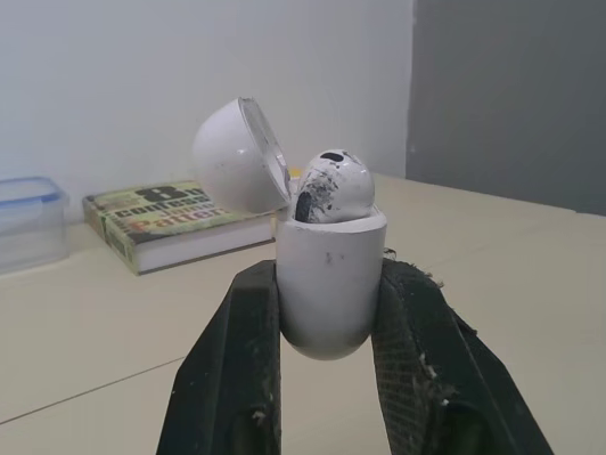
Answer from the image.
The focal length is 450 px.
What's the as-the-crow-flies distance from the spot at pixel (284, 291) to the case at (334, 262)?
approx. 1.2 cm

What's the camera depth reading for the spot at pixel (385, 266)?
approx. 8.6 cm

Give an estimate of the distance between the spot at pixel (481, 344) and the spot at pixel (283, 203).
approx. 3.9 cm

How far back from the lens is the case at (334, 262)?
approx. 7.7 cm

